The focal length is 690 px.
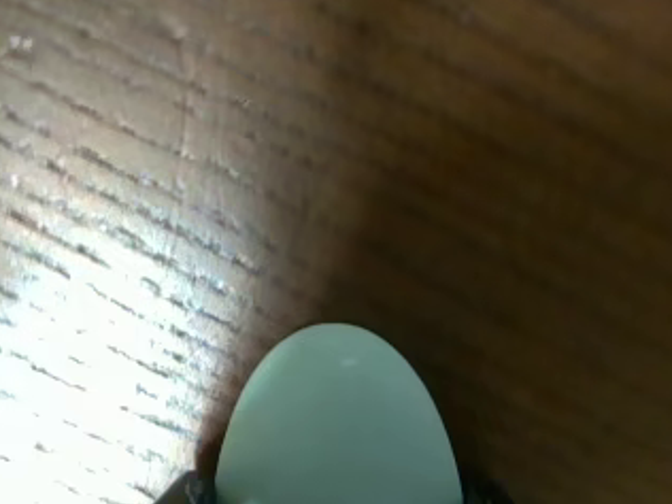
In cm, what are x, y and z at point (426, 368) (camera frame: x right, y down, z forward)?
(1.2, 1.5, 8.9)

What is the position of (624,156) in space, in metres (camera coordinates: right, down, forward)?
(0.033, -0.011, 0.078)

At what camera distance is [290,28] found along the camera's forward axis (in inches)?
2.95

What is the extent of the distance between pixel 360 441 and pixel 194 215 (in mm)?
34

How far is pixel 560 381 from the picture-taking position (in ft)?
0.291

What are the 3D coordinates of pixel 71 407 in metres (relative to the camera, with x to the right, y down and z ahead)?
(-0.036, 0.021, 0.093)

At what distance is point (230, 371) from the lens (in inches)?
3.53

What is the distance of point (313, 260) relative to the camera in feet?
0.276

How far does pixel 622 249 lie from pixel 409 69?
0.109ft

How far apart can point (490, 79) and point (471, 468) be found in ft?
0.169

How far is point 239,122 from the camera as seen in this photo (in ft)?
0.257

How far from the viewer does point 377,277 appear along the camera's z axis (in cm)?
8.5

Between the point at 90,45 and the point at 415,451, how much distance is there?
0.199 ft

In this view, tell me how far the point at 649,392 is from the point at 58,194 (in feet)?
0.256

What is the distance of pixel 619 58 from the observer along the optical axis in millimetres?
75

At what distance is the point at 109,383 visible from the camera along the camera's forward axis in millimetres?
91

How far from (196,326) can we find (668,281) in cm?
5.8

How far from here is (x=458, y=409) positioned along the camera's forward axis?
3.56 inches
